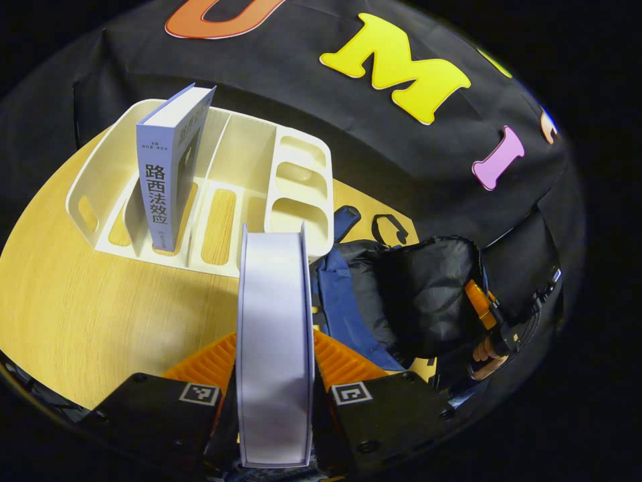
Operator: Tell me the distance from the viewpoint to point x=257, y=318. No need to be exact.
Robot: Roughly 0.10 metres.
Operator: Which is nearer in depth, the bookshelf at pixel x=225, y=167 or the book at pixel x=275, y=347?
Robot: The book.
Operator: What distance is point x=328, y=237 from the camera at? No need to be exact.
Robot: Roughly 0.28 metres.
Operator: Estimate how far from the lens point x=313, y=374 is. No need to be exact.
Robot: Roughly 0.09 metres.
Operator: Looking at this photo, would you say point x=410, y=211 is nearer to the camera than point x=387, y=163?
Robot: No.
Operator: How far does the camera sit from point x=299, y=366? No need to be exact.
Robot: Roughly 0.09 metres.
